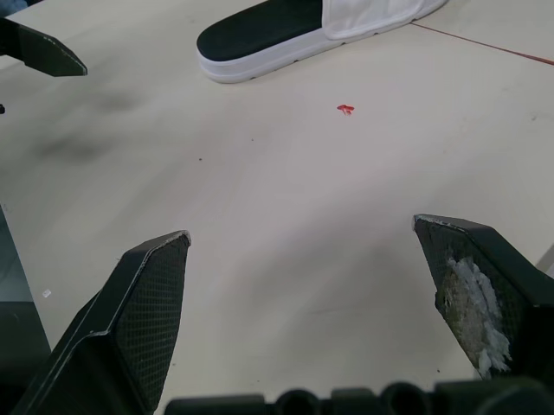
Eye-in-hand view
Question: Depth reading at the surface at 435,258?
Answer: Somewhere near 8.8 cm.

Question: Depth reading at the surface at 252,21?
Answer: Somewhere near 30.0 cm.

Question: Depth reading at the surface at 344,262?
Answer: Somewhere near 17.7 cm.

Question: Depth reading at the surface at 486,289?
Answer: Somewhere near 6.7 cm.

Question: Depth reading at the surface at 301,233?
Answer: Somewhere near 19.3 cm.

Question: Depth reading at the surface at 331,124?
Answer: Somewhere near 24.3 cm.

